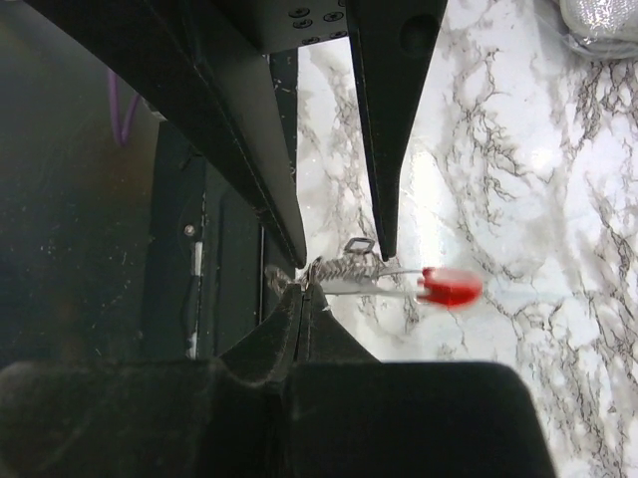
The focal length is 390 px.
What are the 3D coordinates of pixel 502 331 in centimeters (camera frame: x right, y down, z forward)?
(16.5, 8.2, 35.3)

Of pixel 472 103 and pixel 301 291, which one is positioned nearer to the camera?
pixel 301 291

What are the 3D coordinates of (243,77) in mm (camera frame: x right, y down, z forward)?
(-21, -45, 107)

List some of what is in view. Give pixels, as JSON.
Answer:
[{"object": "thin wire keyring", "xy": [344, 267]}, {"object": "red cap", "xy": [449, 287]}]

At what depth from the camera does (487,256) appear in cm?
37.0

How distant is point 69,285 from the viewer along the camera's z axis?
42.4 centimetres

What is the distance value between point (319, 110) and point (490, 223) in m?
0.217

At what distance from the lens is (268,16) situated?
113mm

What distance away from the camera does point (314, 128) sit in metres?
0.428

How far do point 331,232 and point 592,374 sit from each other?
0.867ft

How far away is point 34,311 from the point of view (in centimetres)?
42.2

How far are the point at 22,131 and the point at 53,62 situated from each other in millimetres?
101

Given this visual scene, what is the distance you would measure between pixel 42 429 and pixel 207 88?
7.7 cm

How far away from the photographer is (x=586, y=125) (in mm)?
386

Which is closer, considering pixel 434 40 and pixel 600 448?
pixel 434 40

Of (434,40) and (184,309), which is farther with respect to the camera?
(184,309)

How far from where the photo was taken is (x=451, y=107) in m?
0.412

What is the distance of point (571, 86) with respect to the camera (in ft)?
1.306
